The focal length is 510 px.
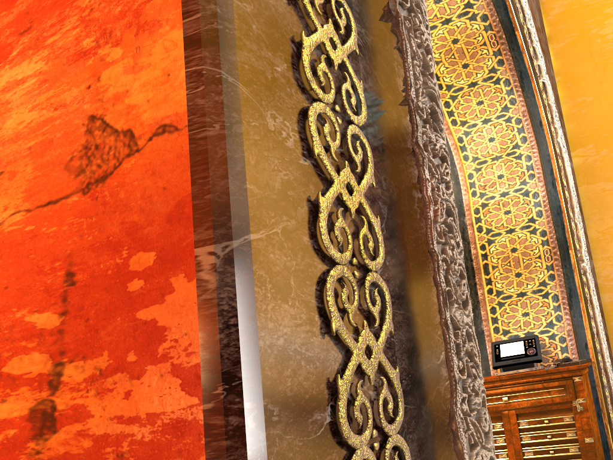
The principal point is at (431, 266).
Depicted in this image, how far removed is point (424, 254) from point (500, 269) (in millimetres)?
3755

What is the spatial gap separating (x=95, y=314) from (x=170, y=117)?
0.34 meters

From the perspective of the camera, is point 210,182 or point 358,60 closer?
point 210,182

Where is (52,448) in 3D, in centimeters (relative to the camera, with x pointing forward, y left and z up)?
(82, 60, -29)

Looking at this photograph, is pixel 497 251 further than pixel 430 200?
Yes

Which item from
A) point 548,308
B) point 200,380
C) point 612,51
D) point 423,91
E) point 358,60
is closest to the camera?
point 200,380

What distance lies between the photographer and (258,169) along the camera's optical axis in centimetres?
83

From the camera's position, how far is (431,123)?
136 cm

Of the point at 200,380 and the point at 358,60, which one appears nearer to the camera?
the point at 200,380

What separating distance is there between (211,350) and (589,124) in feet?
23.0

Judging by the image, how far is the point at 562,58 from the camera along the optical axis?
284 inches

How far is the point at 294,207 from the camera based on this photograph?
90cm

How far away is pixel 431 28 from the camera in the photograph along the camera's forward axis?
4516mm

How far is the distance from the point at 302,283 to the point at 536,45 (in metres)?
4.37

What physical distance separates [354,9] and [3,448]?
1.19 metres

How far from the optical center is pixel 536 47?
459cm

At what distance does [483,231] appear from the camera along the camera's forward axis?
5201 millimetres

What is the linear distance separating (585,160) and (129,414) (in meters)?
6.86

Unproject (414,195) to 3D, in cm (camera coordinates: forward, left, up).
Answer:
(142, 5, 20)

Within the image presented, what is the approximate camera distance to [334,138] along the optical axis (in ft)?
3.56

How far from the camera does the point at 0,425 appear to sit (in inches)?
34.9

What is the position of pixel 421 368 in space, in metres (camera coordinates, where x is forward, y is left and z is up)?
(1.24, 0.02, -0.25)

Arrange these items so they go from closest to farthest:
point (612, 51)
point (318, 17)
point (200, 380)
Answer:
1. point (200, 380)
2. point (318, 17)
3. point (612, 51)
